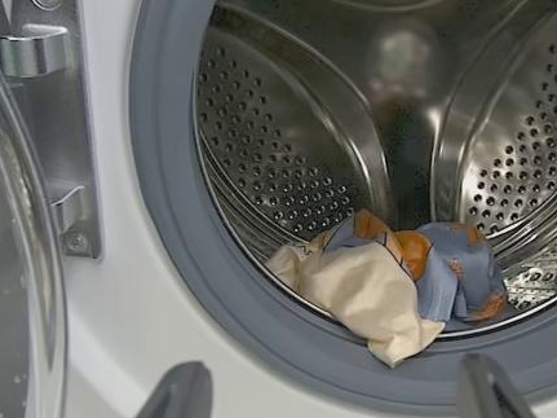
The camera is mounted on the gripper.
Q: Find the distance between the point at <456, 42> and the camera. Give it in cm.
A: Approx. 60 cm
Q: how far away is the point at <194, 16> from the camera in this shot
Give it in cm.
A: Approx. 30 cm
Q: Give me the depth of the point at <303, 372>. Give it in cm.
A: Approx. 36 cm
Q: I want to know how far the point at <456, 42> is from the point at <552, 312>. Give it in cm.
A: Approx. 31 cm
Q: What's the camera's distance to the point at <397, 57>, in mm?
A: Approx. 610 mm
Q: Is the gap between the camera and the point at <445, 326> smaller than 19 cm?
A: No
